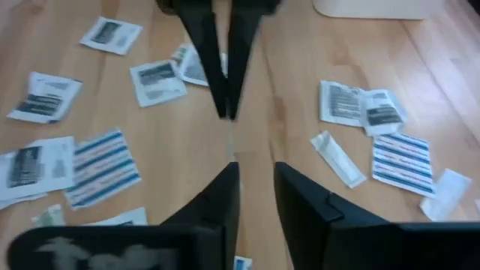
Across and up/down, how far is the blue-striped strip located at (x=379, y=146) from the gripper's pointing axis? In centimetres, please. Move the gripper 13.3 centimetres right and 4.4 centimetres down.
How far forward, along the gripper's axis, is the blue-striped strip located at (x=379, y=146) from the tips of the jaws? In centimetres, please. I'd say 13.4 centimetres.
